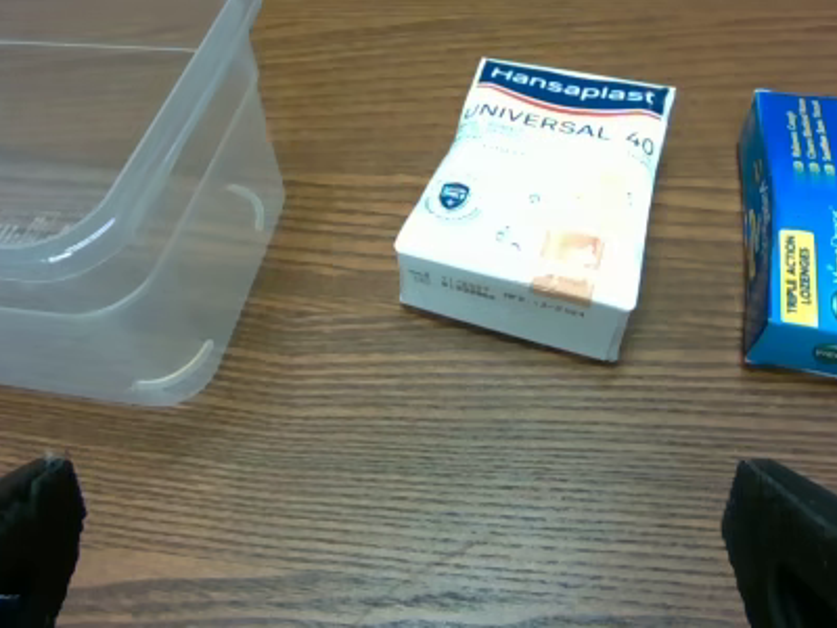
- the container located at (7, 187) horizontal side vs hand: left
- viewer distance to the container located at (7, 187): 318 mm
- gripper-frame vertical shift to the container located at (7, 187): 35 mm down
